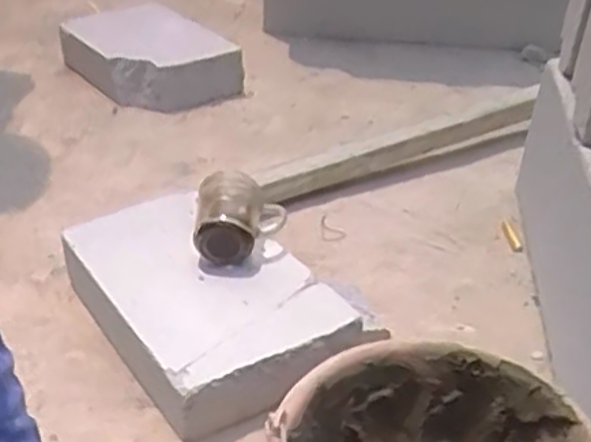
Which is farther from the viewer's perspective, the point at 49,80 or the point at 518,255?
the point at 49,80

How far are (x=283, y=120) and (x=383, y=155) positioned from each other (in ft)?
0.872

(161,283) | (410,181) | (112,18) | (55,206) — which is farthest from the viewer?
(112,18)

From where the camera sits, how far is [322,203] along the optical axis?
107.6 cm

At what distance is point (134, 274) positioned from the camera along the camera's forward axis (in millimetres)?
824

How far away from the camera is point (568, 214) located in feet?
2.851

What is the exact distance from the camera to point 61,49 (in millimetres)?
1344

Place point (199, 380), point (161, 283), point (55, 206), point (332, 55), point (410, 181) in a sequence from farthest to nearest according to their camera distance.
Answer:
point (332, 55), point (410, 181), point (55, 206), point (161, 283), point (199, 380)

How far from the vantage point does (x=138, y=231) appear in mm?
914

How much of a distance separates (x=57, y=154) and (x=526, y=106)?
0.686 m

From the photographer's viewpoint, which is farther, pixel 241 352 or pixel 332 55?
pixel 332 55

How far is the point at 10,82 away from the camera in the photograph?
1318 millimetres

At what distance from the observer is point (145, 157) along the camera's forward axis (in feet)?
3.692

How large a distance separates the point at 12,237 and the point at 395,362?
54.5 cm

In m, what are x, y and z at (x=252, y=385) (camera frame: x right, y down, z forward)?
(-0.040, 0.153, 0.722)

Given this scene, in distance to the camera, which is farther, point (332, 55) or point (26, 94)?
point (332, 55)

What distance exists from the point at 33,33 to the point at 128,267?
0.811 meters

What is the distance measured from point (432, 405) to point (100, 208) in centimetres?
52.8

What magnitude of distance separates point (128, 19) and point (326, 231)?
0.627 m

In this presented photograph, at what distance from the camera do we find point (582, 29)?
880 millimetres

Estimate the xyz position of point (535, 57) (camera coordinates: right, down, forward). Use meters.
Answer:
(0.427, -0.290, 1.434)

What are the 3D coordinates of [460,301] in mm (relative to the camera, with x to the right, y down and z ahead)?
(190, 93, 912)

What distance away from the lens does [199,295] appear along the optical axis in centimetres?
79.4
